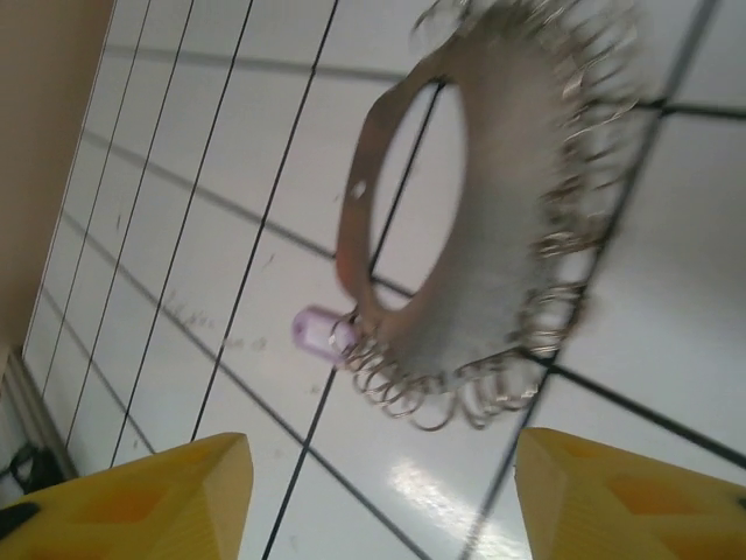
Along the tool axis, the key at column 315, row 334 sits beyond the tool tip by 15 cm.
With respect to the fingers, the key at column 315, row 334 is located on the left.
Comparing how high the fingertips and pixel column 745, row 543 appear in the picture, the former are higher.
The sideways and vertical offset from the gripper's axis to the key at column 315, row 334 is 3 cm to the left and 7 cm down.
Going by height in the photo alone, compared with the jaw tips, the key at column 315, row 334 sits higher.
